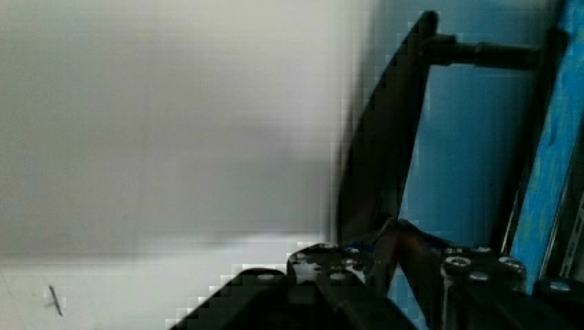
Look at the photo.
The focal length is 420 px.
Which is at a greater distance from the camera, point (x=336, y=274) or point (x=515, y=303)?
A) point (x=515, y=303)
B) point (x=336, y=274)
B
Check whether the distance from the camera to point (x=535, y=304) is below 0.2 metres.
A) Yes
B) No
A
Distance from camera: which is greater, point (x=532, y=301) or point (x=511, y=272)?
A) point (x=511, y=272)
B) point (x=532, y=301)
A
Is distance camera to point (x=281, y=314) smaller than 0.19 metres?
A) Yes
B) No
A
What's the distance from my viewpoint to point (x=346, y=303)?
A) 0.05 metres
B) 0.15 metres
C) 0.24 metres
D) 0.09 metres
D
Point (x=281, y=314) is how far from point (x=535, y=304)?
A) 0.03 metres
B) 0.02 metres
C) 0.10 metres
D) 0.05 metres
D
